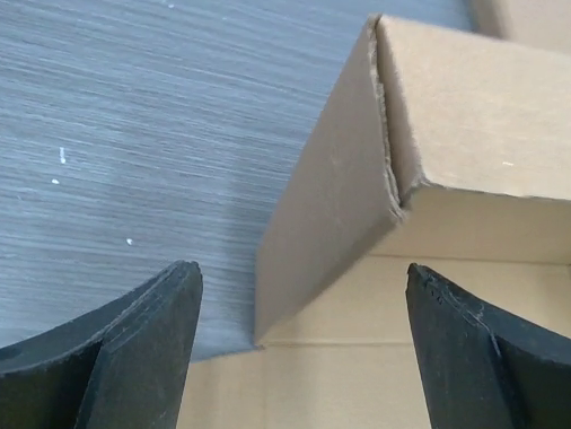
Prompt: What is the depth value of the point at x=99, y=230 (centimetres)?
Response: Around 26.1 centimetres.

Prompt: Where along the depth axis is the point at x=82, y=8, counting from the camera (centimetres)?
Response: I'd say 31.8 centimetres.

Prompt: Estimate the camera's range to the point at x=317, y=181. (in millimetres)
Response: 175 millimetres, roughly.

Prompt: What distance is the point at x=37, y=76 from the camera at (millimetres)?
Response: Roughly 290 millimetres from the viewpoint.

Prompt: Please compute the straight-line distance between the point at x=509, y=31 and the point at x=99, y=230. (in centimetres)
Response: About 37.0 centimetres, straight-line.

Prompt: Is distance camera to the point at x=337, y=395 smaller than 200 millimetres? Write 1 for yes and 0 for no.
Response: 0

